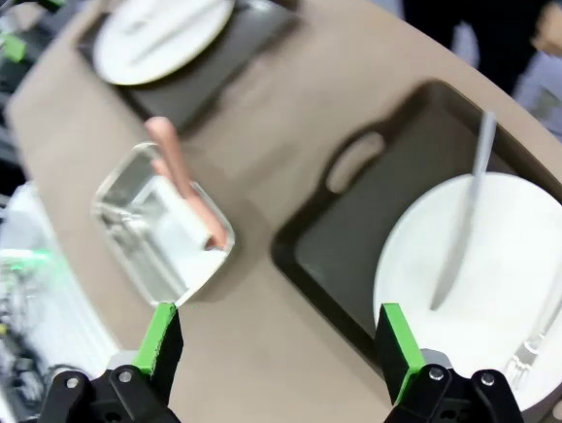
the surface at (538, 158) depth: 335 millimeters
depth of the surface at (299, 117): 422 millimeters
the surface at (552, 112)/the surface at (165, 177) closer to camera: The surface at (165, 177)
